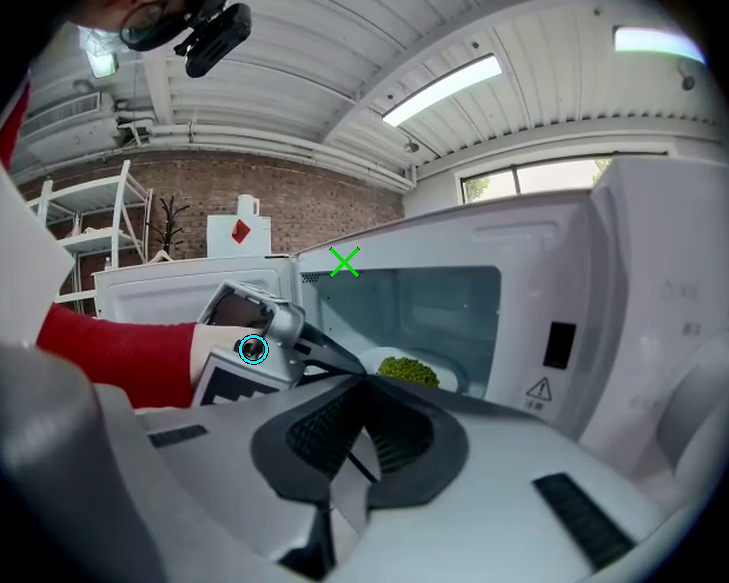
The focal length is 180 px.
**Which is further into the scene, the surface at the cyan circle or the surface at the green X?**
the surface at the green X

